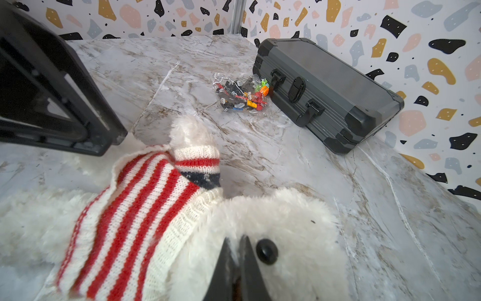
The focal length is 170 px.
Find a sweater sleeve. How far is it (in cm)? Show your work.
Pixel: (196, 159)
Opposite edges: (177, 168), (218, 167)
Size in pixels = √((218 − 177)² + (168 − 167)²) = 41 px
Actual size ≈ 3.7 cm
Depth = focal length × actual size ÷ size in pixels = 170 × 3.7 ÷ 41 = 15.3 cm
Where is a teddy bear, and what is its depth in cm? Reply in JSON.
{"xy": [136, 241], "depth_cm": 12.2}
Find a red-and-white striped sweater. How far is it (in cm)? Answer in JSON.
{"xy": [134, 227], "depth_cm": 12.4}
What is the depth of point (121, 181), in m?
0.14
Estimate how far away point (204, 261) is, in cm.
9.8
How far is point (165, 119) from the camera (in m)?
0.33
